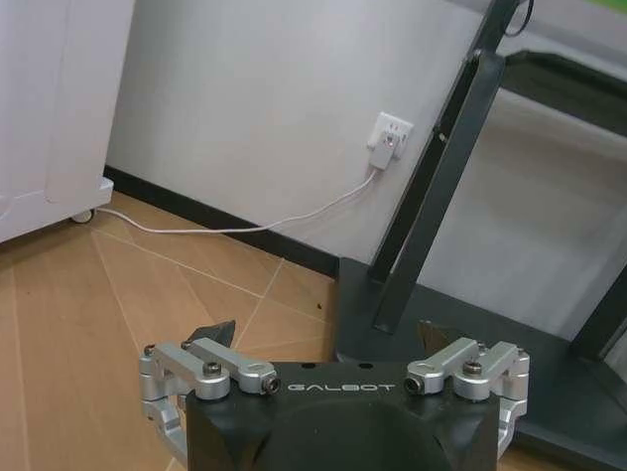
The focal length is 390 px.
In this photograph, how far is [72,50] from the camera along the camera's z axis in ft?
1.853

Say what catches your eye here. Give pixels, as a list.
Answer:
- white cable (249,230)

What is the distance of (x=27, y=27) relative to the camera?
0.478 metres

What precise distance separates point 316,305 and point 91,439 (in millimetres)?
523

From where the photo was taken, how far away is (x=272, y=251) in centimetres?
102.5

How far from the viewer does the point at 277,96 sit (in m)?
0.918

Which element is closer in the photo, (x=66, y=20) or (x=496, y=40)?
(x=66, y=20)

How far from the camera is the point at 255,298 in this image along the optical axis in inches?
31.69

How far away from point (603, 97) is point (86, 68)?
81.3 cm

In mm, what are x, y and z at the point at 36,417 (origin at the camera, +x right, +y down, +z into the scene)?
(-304, 200, 417)

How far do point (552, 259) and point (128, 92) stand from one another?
1.127 metres

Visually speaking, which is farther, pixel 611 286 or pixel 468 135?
pixel 611 286

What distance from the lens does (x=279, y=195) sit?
3.247 feet

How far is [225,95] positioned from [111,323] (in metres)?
0.591

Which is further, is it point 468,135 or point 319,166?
point 319,166

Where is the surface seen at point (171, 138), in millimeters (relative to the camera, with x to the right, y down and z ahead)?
(-361, -246, 980)

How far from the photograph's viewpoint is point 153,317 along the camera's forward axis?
2.085ft

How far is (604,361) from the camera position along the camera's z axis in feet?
3.064
